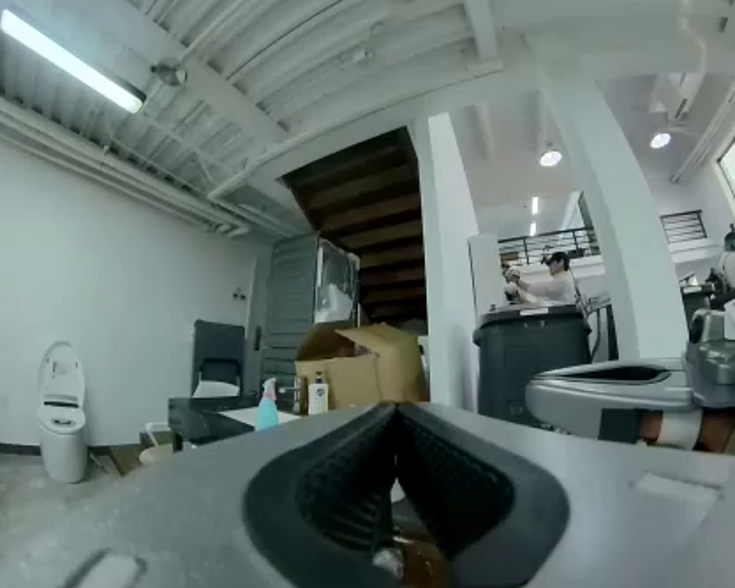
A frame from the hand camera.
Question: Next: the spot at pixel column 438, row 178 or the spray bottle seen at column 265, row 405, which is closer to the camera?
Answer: spray bottle seen at column 265, row 405

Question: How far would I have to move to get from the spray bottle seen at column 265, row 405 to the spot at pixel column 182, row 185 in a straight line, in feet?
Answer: 10

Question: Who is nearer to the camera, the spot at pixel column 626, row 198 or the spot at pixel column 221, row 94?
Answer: spot at pixel column 626, row 198

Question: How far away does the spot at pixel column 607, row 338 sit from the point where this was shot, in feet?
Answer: 4

